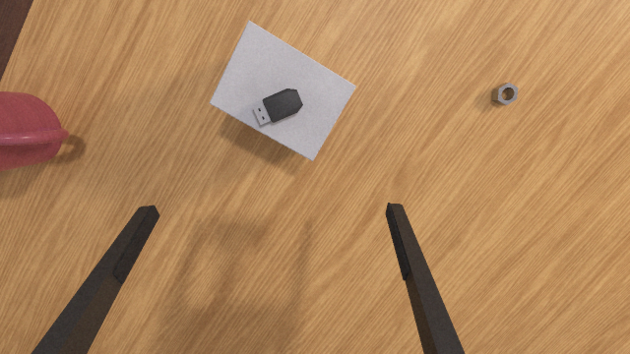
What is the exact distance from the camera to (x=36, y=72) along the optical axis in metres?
0.284

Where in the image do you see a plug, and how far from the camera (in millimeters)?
(278, 106), 206 millimeters

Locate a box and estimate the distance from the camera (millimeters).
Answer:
[274,74], 210 millimeters

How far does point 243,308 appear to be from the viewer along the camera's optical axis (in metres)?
0.351

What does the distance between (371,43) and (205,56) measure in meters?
0.164

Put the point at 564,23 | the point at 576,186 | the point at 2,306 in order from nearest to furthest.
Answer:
the point at 564,23 → the point at 576,186 → the point at 2,306

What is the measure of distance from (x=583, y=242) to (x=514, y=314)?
0.385ft

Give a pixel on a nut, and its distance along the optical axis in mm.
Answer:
(510, 95), 292 mm

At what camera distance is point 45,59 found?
281 mm

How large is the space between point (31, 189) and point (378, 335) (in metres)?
0.433

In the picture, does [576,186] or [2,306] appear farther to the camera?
[2,306]

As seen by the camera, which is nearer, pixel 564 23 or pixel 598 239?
pixel 564 23

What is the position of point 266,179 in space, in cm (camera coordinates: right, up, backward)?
(-5.3, -0.3, -31.4)

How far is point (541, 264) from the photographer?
344 mm

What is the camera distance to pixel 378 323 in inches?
14.16

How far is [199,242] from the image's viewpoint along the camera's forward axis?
330mm

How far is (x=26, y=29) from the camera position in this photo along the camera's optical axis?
0.901ft

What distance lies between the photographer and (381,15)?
27.7 centimetres

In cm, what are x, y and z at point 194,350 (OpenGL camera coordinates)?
(-15.3, -22.0, -36.5)

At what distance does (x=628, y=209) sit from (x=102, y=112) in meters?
0.585
